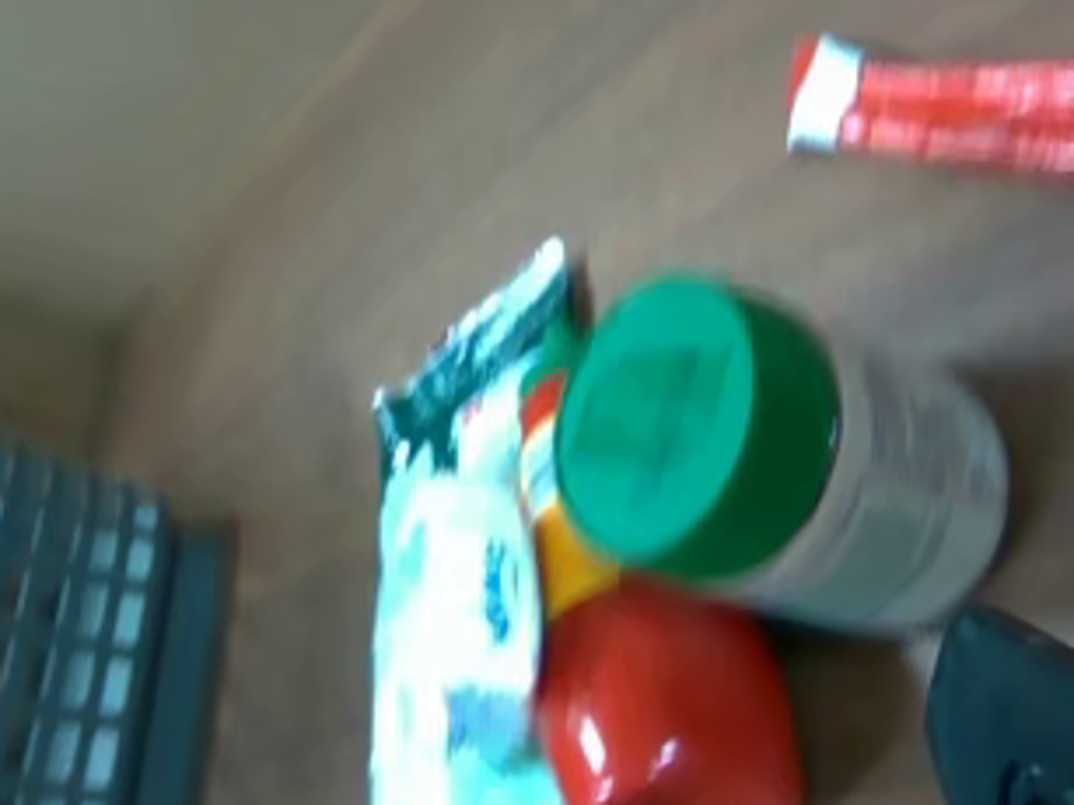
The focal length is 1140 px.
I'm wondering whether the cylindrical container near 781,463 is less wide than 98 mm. yes
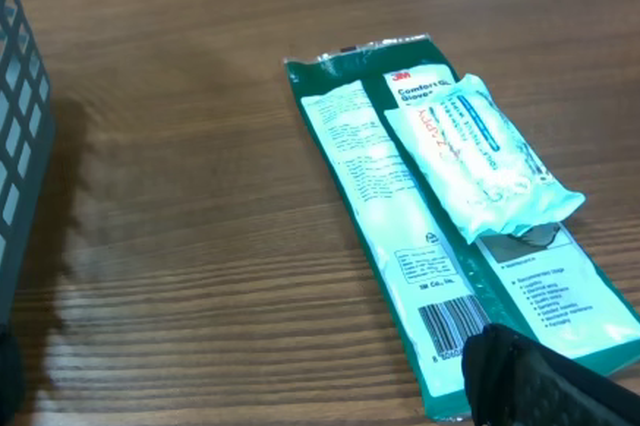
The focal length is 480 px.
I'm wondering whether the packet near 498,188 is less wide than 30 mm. no
